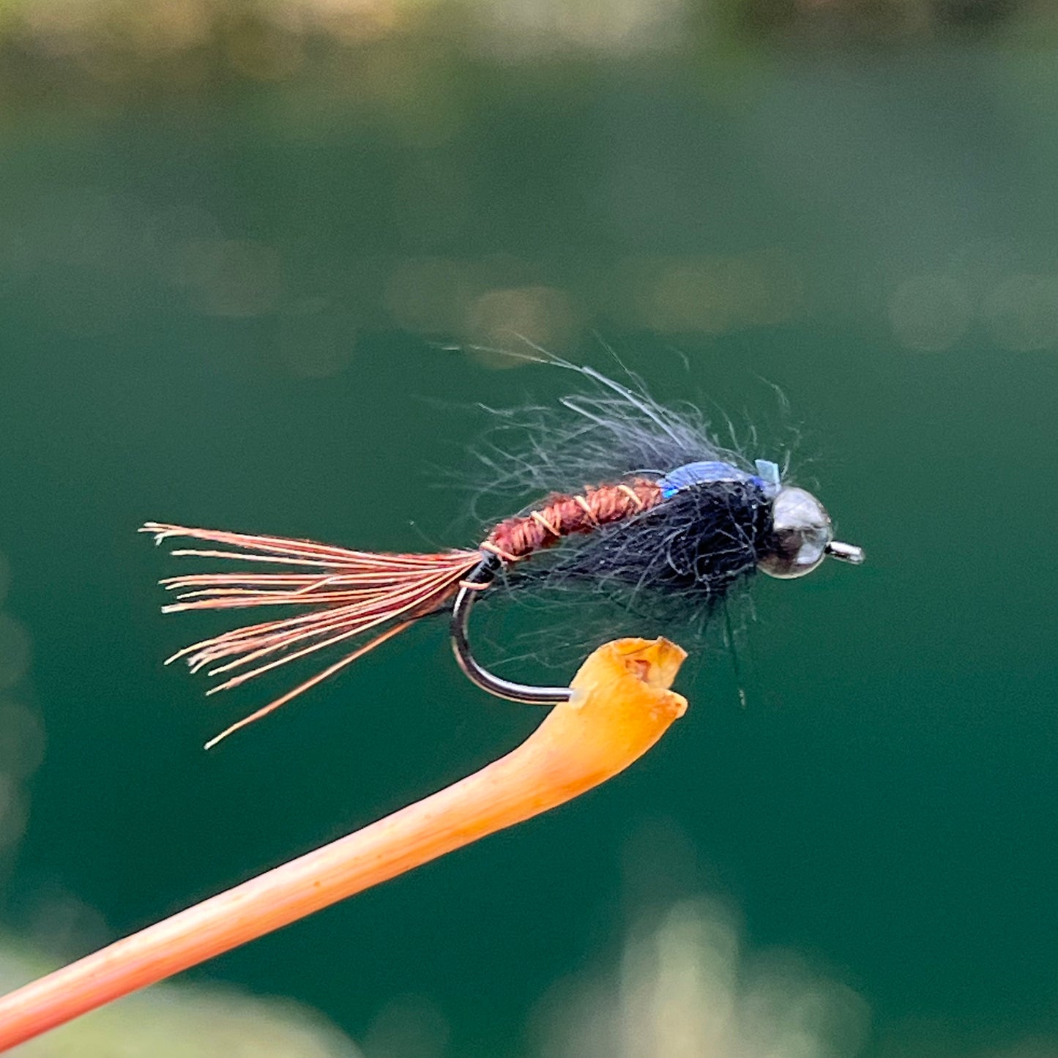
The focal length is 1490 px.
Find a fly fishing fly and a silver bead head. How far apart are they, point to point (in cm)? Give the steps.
Fly fishing fly: pixel (596, 525), depth ≈ 4.7 cm
Silver bead head: pixel (802, 537), depth ≈ 4.7 cm
Gap across the image ≈ 0.6 cm
Depth gap = 4.7 - 4.7 = 0.0 cm
Distance = √(gap across the image² + depth gap²) = √(0.6² + 0.0²) = 0.6 cm
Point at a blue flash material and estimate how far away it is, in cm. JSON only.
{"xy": [720, 475], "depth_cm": 4.7}
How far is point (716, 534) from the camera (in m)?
0.047
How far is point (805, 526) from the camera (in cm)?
4.7
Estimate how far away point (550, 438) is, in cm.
5.3
